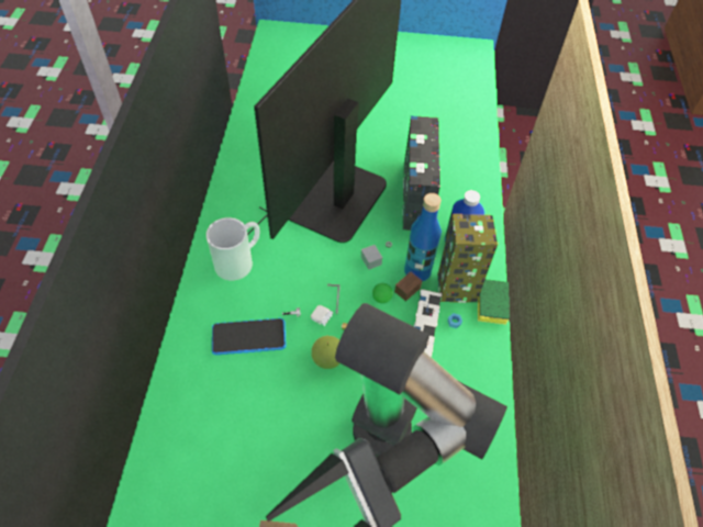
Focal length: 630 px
Question: Report the depth value at the bottle at (424, 239). Measure in m. Answer in a sentence.
Answer: The bottle at (424, 239) sits about 1.22 m away.

Question: Report the depth value at the sponge at (493, 302). Measure in m. Answer in a sentence.
Answer: The sponge at (493, 302) sits about 1.28 m away.

Question: Report the depth value at the ball at (382, 293). Measure in m. Answer in a sentence.
Answer: The ball at (382, 293) sits about 1.27 m away.

Question: Report the depth value at the spot at (292, 125). Measure in m. Answer in a sentence.
Answer: The spot at (292, 125) sits about 1.07 m away.

Question: Report the depth value at the spot at (701, 485). Measure in m. Answer in a sentence.
Answer: The spot at (701, 485) sits about 1.98 m away.

Question: Report the depth value at the monitor at (326, 123). Measure in m. Answer in a sentence.
Answer: The monitor at (326, 123) sits about 1.20 m away.

Question: Estimate the real-world distance between the ball at (382, 293) and the monitor at (326, 123). Measure in m. Tell me briefly.
Answer: About 0.35 m apart.

